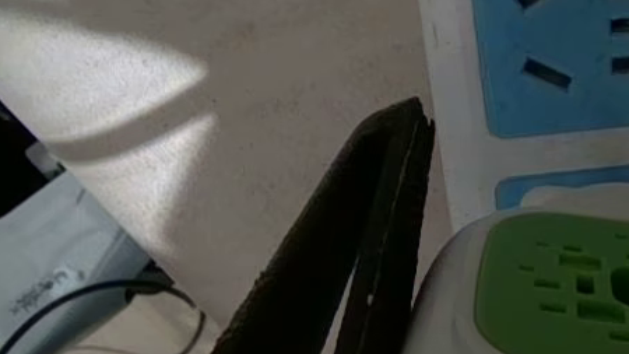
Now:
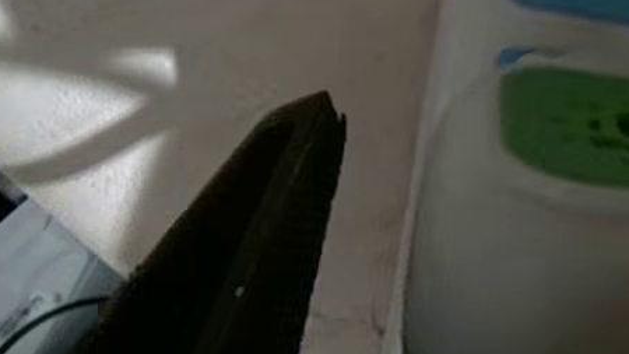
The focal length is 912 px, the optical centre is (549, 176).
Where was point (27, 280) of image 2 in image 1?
[53, 254]
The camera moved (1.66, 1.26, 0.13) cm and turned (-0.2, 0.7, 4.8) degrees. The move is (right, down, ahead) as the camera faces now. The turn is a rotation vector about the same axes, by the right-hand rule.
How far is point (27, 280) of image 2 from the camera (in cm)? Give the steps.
Match in image 1: (53, 254)
Lens distortion: small
With the camera's turn undone = (53, 254) rotated by (0.2, -0.7, -4.8) degrees = (47, 293)
Disparity in x = 47 − 27 = 20 px
Pixels from centre = 47 − 549 = -502 px
Depth = (focal length × move right − pixels from centre × move ahead) ÷ disparity = (912 × 1.66 − (-502) × 0.13) ÷ 20 = (1513.92 − (-65.26)) ÷ 20 = 1579.18 ÷ 20 = 79.0 cm
